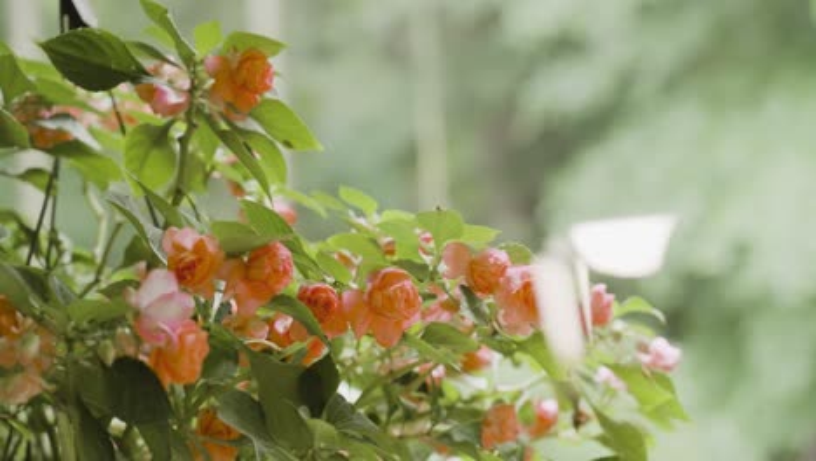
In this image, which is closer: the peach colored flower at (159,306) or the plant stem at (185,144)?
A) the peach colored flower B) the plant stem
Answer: A) the peach colored flower
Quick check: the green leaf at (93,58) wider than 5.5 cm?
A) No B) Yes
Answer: A) No
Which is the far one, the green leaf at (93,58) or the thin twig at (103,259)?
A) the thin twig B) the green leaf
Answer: A) the thin twig
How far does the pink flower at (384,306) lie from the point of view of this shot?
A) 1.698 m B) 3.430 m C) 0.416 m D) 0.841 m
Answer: D) 0.841 m
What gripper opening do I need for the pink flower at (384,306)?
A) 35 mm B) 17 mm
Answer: A) 35 mm
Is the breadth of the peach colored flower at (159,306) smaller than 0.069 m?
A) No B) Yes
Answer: B) Yes
